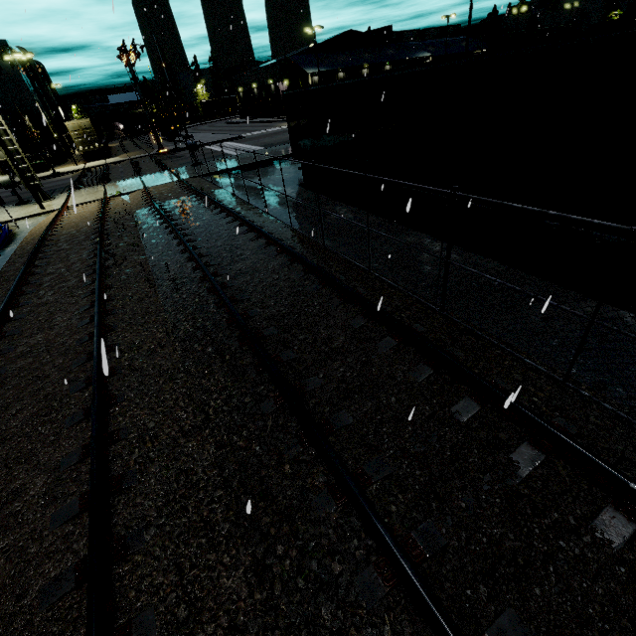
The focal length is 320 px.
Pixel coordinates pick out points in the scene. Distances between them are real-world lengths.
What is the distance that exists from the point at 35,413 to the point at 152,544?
325cm

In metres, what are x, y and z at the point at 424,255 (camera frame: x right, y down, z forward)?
(2.78, -1.62, 8.29)

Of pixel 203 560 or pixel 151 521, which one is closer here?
pixel 203 560

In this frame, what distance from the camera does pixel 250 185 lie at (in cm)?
1756

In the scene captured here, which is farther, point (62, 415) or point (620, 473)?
point (62, 415)

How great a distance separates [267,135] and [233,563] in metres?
42.2

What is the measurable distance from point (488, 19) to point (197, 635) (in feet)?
348

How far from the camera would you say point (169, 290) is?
7777 millimetres

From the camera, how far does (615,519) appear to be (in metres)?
2.79

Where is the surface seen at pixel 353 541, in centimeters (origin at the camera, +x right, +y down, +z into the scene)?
(33, 206, 293)

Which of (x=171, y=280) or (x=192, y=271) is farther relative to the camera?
(x=192, y=271)

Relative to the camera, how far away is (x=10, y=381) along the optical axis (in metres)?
5.57

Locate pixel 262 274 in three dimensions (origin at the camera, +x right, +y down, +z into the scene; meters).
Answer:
(-1.32, -1.03, 7.61)

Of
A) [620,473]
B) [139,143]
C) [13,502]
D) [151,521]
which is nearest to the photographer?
[620,473]

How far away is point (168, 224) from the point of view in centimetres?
1189

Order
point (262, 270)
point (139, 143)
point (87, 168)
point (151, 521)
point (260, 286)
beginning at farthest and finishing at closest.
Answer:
point (139, 143) > point (87, 168) > point (262, 270) > point (260, 286) > point (151, 521)

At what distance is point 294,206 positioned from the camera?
42.8 ft

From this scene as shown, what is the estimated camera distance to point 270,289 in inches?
275

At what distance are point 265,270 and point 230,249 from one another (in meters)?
2.06

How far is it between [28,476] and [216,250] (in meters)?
6.62

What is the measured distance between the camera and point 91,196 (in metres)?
19.2

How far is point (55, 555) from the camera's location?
319cm

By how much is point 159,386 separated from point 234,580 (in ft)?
10.1
